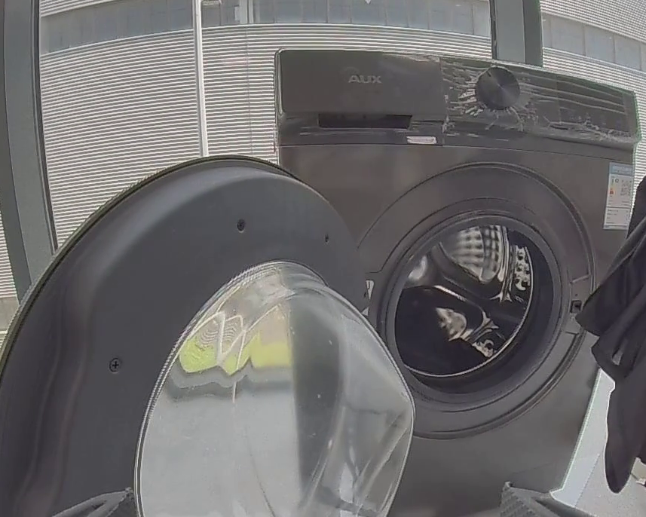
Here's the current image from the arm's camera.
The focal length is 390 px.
Along the viewing direction, how far away is pixel (598, 473), in cm? No need to be exact. Just the number. Answer: 76
depth check: pixel (87, 172) vs pixel (252, 315), which is farther Answer: pixel (87, 172)
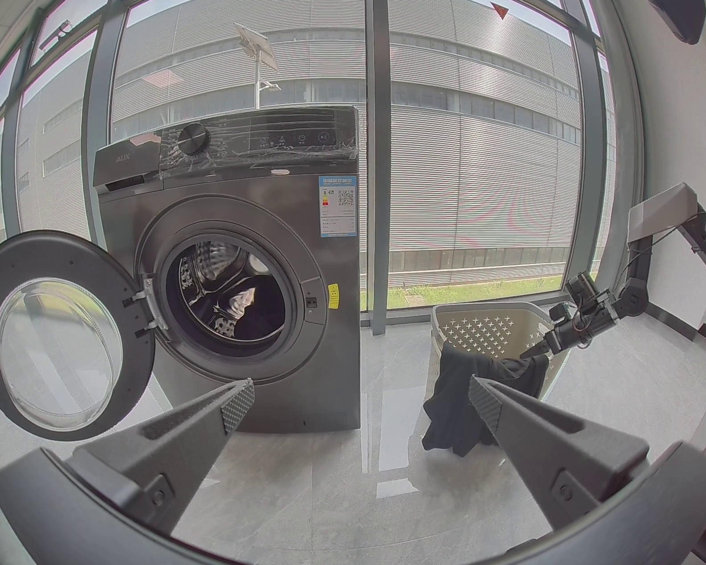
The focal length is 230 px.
Along the viewing direction, how far away is pixel (507, 249), in cm? No need to be exact. Just the number. Answer: 117
depth check: pixel (454, 286) vs pixel (368, 179), which is farther Answer: pixel (454, 286)
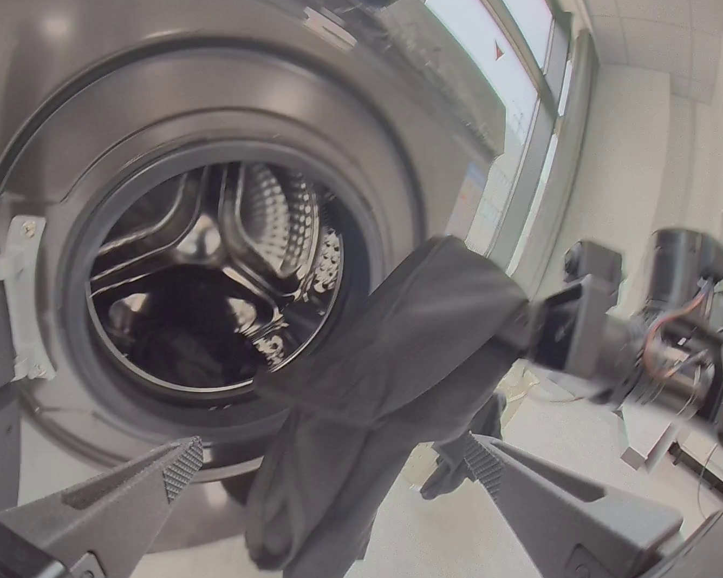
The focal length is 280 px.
Along the viewing direction, how far away is pixel (499, 247), in cm? No need to be exact. Just the number. Answer: 190
depth check: pixel (545, 272) vs pixel (300, 110), which is farther Answer: pixel (545, 272)
